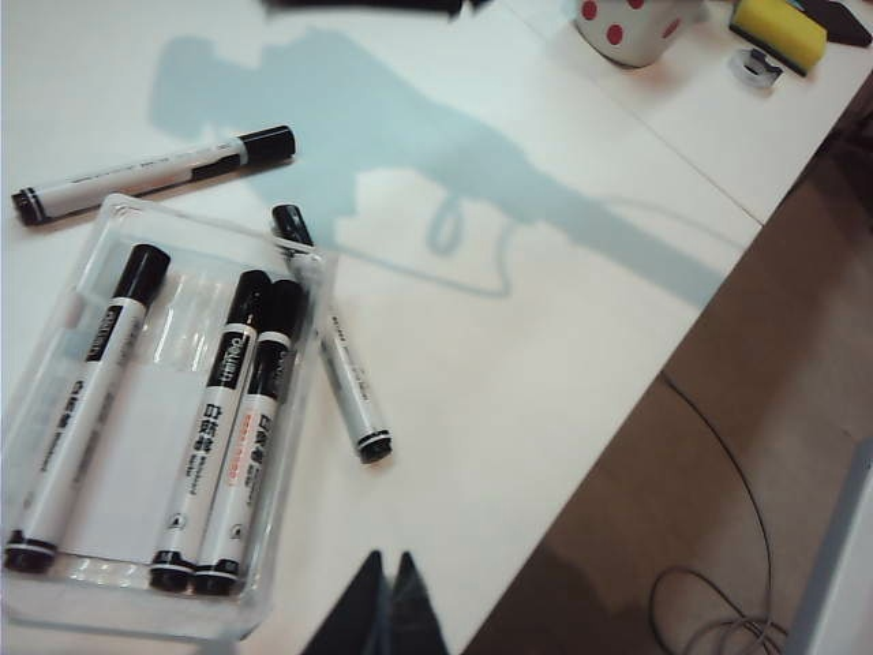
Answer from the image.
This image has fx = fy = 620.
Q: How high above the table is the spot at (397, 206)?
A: Approximately 0.000 m
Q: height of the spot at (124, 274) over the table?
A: Approximately 0.016 m
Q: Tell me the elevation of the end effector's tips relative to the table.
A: Approximately 0.178 m
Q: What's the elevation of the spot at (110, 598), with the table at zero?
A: Approximately 0.033 m
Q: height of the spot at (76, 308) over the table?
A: Approximately 0.025 m
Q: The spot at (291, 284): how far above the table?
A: Approximately 0.017 m
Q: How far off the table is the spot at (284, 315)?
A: Approximately 0.017 m
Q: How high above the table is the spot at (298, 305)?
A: Approximately 0.016 m
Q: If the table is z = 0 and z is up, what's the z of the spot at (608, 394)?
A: Approximately 0.000 m
